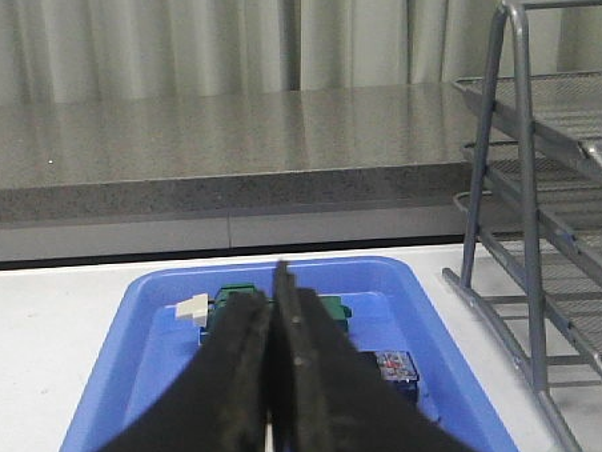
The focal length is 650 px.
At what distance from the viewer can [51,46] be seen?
1.239 metres

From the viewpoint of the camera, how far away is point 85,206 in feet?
2.358

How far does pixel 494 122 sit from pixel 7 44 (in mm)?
1079

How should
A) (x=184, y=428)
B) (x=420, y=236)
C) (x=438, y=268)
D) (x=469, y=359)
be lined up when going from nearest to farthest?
(x=184, y=428) → (x=469, y=359) → (x=438, y=268) → (x=420, y=236)

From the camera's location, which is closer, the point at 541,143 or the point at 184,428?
the point at 184,428

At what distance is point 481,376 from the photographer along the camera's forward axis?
0.509 meters

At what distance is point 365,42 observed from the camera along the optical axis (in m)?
1.263

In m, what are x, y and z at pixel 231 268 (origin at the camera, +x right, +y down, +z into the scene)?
(-0.067, 0.041, 0.630)

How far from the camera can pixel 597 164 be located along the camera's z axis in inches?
14.56

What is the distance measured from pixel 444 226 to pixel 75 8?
2.894ft

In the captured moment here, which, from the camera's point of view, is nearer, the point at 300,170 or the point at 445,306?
the point at 445,306

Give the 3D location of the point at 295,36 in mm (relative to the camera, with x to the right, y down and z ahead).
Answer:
(-12, -381, 1296)

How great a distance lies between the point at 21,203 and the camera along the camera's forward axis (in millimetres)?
712

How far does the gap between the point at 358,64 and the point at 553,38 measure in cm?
37.9

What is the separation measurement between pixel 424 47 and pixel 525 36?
881 mm

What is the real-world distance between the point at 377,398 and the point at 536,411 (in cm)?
42.6

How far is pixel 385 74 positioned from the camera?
129.1 centimetres

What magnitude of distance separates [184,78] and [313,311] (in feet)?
4.134

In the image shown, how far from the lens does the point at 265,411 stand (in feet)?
0.333

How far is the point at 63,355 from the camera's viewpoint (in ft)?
1.824

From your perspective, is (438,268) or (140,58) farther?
(140,58)

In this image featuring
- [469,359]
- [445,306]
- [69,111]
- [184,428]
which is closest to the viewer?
[184,428]

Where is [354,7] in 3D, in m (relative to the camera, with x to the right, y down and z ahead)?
(0.104, -0.420, 1.240)
